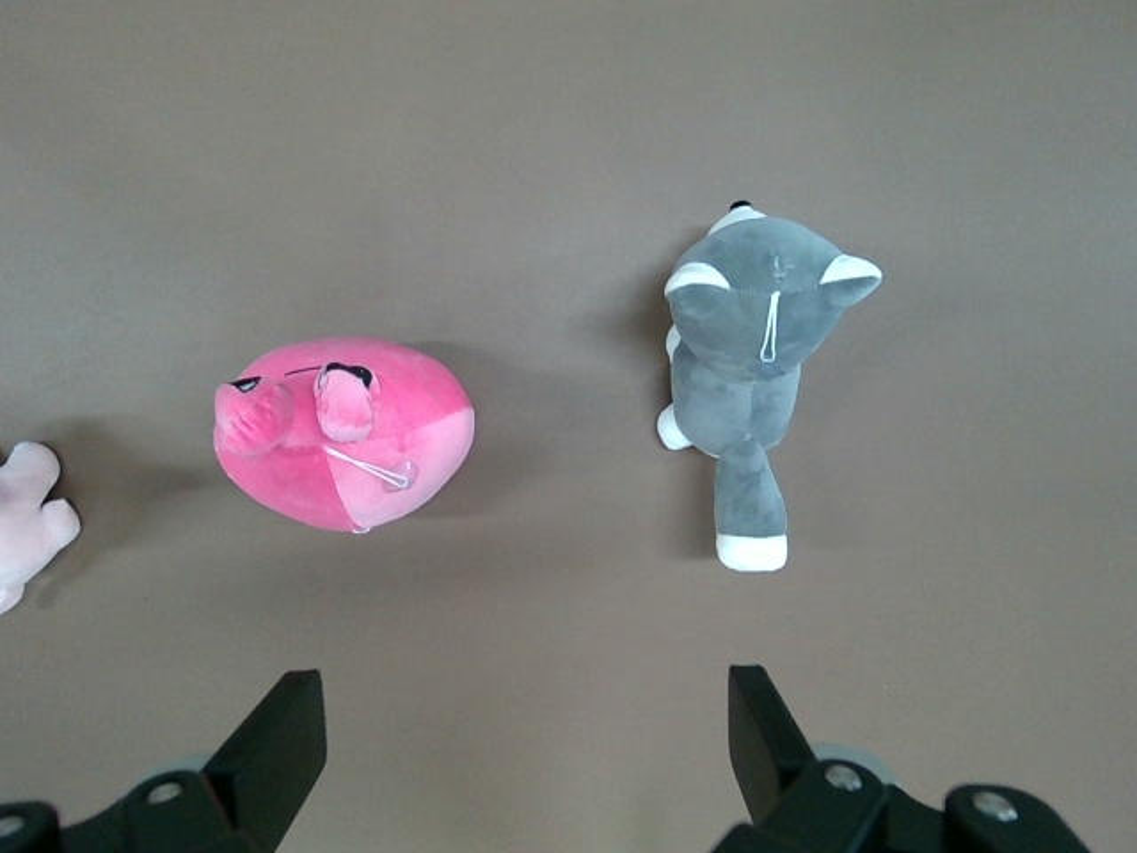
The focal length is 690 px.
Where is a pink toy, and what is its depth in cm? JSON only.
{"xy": [341, 434], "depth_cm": 41.3}
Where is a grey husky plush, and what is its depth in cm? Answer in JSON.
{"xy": [759, 292], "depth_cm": 43.7}
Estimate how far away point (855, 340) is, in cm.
59.9
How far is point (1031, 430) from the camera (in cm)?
61.0
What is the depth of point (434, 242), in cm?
58.3
